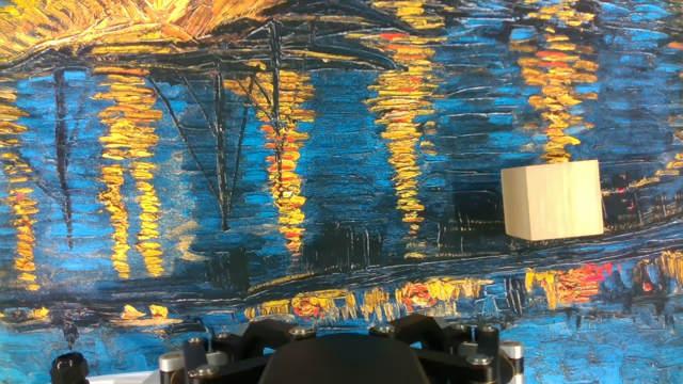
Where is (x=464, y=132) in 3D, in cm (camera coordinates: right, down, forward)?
(11.0, -6.2, 44.7)

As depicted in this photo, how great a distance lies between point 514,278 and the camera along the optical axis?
1.476 ft

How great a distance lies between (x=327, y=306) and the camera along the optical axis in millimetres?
448

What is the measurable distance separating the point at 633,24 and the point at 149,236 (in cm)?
48.8

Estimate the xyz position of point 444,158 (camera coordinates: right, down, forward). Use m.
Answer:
(0.091, -0.038, 0.447)

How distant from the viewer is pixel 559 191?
0.391 meters

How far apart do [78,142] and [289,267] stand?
8.79 inches

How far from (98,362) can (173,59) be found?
11.27 inches

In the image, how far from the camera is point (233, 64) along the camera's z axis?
1.450 ft

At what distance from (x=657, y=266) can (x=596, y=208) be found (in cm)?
12.2

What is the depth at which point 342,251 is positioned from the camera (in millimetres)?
447

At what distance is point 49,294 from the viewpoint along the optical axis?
0.443 metres

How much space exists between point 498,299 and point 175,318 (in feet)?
0.984

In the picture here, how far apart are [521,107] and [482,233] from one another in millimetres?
122

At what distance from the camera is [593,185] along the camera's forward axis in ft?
1.283

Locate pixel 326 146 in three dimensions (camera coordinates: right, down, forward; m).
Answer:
(-0.019, -0.049, 0.445)

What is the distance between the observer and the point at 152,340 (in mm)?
446

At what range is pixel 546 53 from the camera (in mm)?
447
